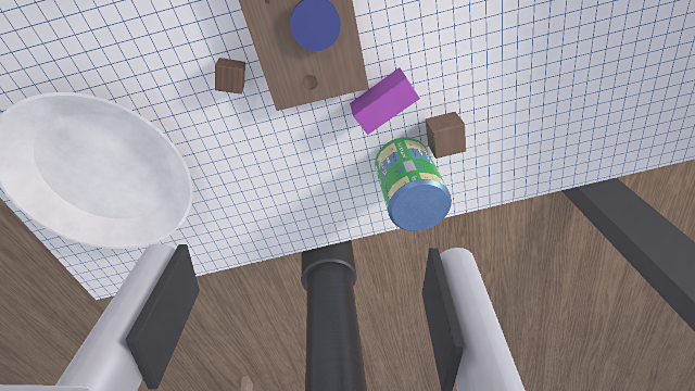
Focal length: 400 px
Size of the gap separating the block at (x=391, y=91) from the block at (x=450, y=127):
46 mm
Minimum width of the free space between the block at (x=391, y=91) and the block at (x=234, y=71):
126 mm
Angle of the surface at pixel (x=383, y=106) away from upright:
90 deg
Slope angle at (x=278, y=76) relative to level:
0 deg
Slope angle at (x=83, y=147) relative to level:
0 deg
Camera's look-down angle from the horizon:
55 deg
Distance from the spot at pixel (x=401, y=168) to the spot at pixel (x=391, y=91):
88 mm
